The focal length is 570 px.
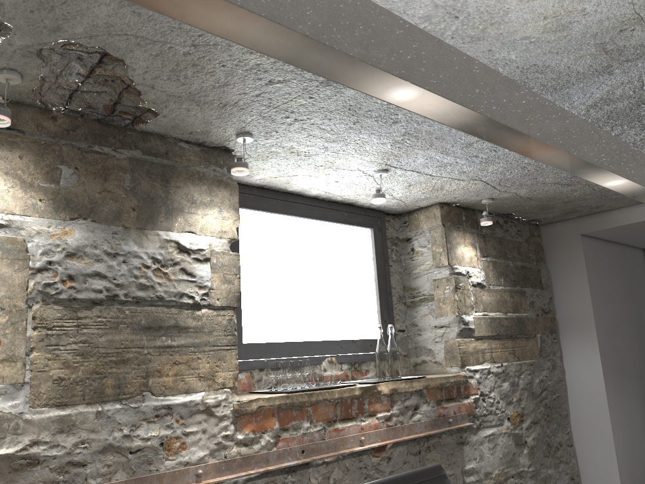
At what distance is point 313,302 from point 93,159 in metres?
1.55

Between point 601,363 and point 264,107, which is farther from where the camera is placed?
point 601,363

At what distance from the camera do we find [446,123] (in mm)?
1092

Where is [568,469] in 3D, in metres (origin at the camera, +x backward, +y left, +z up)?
(-4.14, -1.76, -1.63)

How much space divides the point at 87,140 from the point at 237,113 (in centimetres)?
56

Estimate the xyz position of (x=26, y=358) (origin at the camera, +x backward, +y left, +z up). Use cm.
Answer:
(-185, 96, -38)

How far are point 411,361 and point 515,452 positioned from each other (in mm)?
865

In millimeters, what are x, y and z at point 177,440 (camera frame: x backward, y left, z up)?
(-2142, 539, -741)

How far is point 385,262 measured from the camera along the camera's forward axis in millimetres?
3748

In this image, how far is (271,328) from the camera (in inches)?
120

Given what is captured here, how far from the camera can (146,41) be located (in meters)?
1.68

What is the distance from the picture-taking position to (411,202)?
12.1 feet

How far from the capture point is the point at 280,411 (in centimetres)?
249

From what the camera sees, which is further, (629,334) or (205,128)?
(629,334)

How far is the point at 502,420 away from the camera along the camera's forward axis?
12.0 ft

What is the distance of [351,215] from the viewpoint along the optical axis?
3.61 m

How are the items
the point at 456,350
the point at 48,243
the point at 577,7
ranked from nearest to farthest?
1. the point at 577,7
2. the point at 48,243
3. the point at 456,350

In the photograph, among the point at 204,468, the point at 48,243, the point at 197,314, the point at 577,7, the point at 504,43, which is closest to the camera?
the point at 577,7

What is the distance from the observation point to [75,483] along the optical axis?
1.88 meters

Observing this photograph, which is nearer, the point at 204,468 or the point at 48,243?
the point at 48,243

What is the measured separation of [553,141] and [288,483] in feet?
6.03

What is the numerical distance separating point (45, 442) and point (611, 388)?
3.88m

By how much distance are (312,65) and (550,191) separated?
3133 mm
